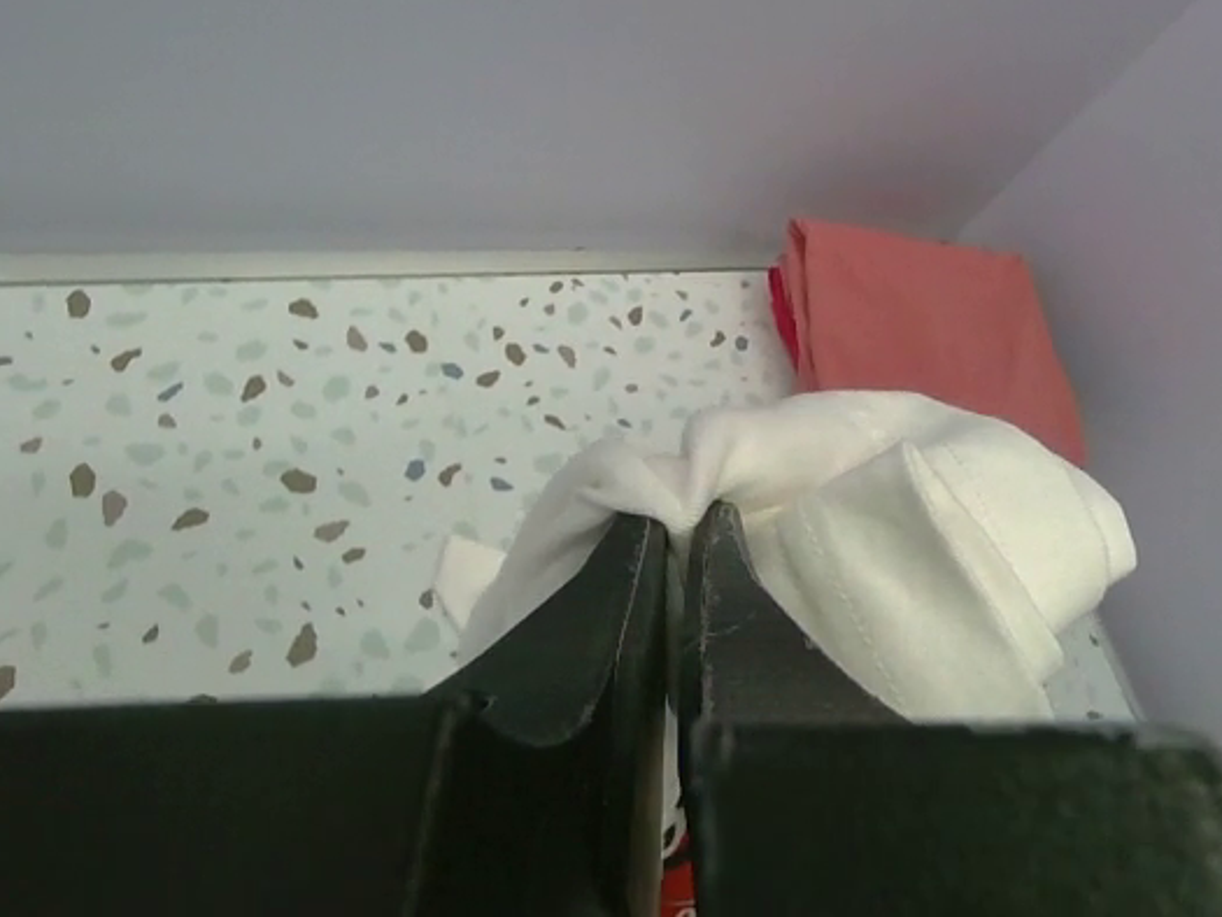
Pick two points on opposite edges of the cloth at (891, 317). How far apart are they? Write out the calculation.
Physical size ~ 26.2 cm
Edge pixels: (772, 286), (1060, 363)
Size in pixels = sqrt((1060 - 772)**2 + (363 - 286)**2) = 298 px
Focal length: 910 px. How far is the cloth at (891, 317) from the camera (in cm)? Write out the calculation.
Depth = focal length * physical size / size in pixels = 910 * 26.2 / 298 = 80.0 cm
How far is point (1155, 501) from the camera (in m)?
0.80
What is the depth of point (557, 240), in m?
0.75
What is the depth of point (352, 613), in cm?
53.9
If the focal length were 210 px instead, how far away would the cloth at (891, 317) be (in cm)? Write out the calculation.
Depth = focal length * physical size / size in pixels = 210 * 26.2 / 298 = 18.5 cm
